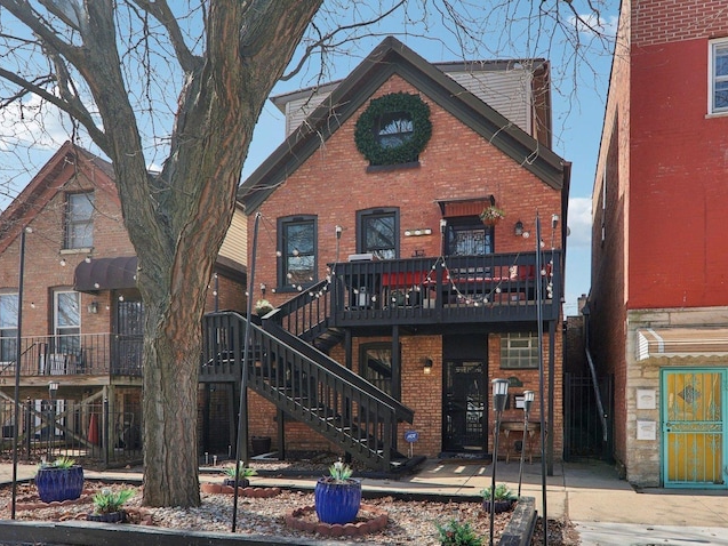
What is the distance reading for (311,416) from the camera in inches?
465

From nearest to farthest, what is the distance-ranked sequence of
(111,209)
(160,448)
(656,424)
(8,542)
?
1. (8,542)
2. (160,448)
3. (656,424)
4. (111,209)

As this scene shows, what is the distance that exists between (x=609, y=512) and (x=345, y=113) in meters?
10.2

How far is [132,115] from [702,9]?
9.11 meters

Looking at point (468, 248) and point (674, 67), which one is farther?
point (468, 248)

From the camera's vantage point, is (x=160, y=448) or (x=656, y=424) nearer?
(x=160, y=448)

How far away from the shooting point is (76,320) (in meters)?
17.7

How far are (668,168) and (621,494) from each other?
5.21 m

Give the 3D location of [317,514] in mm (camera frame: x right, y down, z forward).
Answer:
(-489, 2522, 7191)

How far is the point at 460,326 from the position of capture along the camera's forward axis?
1356cm

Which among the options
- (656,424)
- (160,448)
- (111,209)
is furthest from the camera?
(111,209)

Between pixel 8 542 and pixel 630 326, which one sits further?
pixel 630 326

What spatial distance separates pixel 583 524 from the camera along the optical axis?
803 cm

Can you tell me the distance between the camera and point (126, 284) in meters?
16.0

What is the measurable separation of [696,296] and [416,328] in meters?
5.24

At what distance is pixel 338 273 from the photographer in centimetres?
1360

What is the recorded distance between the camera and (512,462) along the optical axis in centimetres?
1328

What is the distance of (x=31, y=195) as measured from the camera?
18071mm

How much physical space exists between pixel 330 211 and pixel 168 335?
8.40 metres

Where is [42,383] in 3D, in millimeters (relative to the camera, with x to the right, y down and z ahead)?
(-7026, 2413, 15072)

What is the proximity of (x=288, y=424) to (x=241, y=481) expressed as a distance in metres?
6.47

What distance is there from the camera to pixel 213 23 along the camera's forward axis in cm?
640

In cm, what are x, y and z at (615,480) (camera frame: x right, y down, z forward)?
(419, 346, 1150)
